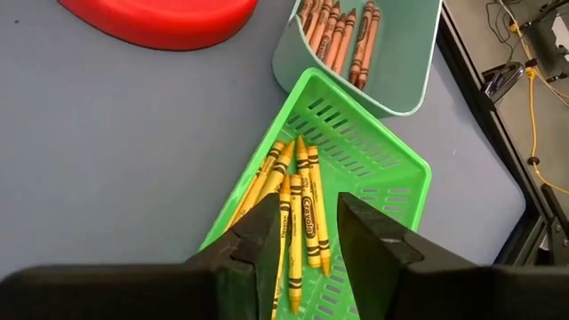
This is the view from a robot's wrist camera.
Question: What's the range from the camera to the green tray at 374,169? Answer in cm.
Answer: 21.3 cm

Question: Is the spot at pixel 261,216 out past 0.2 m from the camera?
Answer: no

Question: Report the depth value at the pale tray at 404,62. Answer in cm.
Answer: 22.8 cm

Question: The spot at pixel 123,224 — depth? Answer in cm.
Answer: 15.6 cm

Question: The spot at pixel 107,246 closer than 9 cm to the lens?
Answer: no

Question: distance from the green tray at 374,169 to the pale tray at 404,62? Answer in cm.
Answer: 9.0 cm

